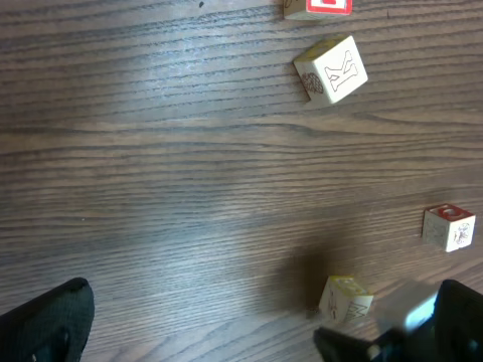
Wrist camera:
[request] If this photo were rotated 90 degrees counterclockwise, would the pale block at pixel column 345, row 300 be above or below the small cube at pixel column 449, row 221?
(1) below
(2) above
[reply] 1
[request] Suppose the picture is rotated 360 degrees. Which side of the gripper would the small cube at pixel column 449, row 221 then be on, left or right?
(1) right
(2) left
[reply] 1
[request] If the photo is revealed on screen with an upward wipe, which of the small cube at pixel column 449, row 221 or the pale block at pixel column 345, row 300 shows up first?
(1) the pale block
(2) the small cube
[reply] 1
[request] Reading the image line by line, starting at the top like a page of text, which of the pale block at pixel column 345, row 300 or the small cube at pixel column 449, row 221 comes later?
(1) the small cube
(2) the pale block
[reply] 2
